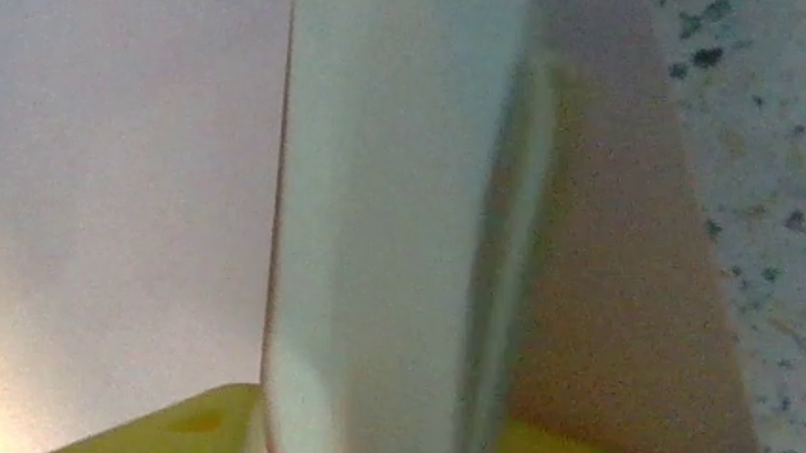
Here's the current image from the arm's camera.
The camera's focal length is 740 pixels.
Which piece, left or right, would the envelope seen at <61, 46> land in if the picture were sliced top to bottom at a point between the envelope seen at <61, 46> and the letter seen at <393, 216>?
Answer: left
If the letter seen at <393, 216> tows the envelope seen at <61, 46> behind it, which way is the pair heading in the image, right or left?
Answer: right
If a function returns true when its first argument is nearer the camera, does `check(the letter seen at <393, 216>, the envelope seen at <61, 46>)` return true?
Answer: yes
